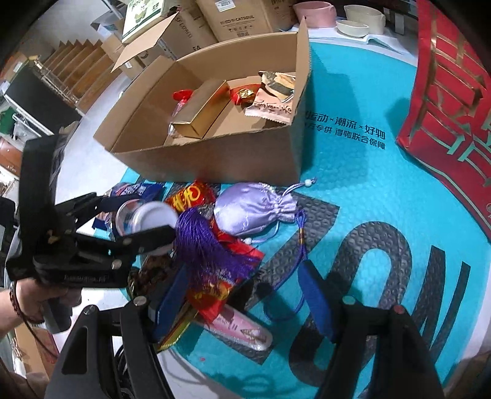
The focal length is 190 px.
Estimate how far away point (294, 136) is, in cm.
13.3
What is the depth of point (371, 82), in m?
0.203
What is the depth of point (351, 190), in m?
0.168
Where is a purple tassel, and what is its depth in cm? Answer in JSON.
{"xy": [196, 245], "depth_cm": 16.2}
